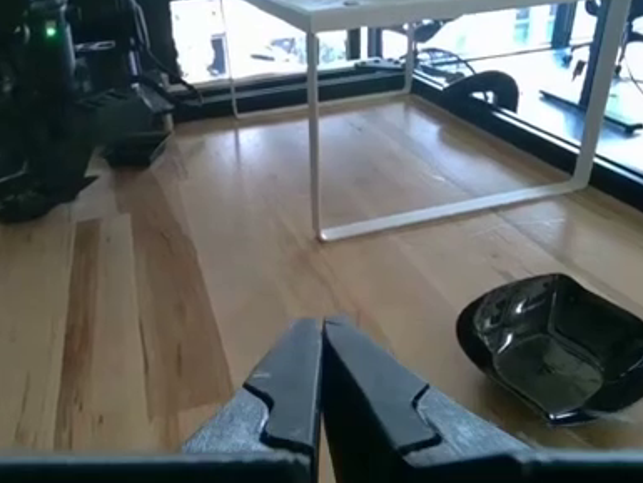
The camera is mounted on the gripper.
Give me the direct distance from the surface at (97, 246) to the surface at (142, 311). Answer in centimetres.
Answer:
roughly 9.9 centimetres
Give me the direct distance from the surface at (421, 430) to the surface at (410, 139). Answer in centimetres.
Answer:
roughly 52.1 centimetres
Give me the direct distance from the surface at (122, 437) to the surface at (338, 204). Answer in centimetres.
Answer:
roughly 25.5 centimetres
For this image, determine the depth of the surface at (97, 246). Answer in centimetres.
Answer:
roughly 39.4 centimetres
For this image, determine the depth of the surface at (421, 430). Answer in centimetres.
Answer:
roughly 6.4 centimetres
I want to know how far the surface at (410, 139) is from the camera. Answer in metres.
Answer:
roughly 0.563 metres
